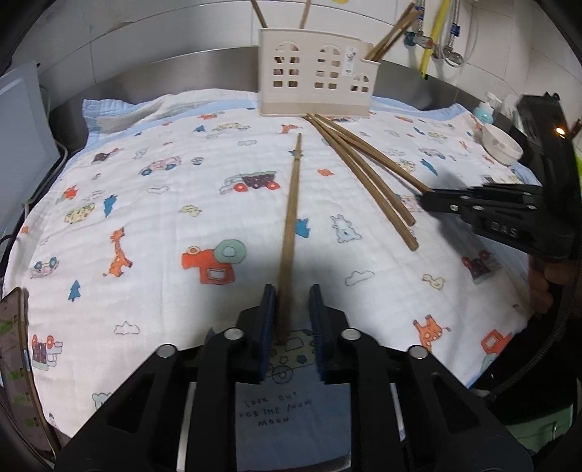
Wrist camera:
Operator: The point at (387,171): more than 9 centimeters from the lens or not? Write 1 for yes and 0 for no.
Robot: 1
Operator: I'm trying to tell which is farther from the camera, the point at (437,259) or the point at (391,381).
Robot: The point at (437,259)
Operator: How far away from the viewer does the point at (200,93) sit?
Robot: 31.8 centimeters
Operator: what depth is the point at (295,245) at
Robot: 15.3 centimeters
Operator: how far away is the point at (272,141) from the camera in this shot
Robot: 24.9 centimeters
Operator: Checking: how far is the point at (358,227) from my camera right now?
Robot: 16.9 centimeters
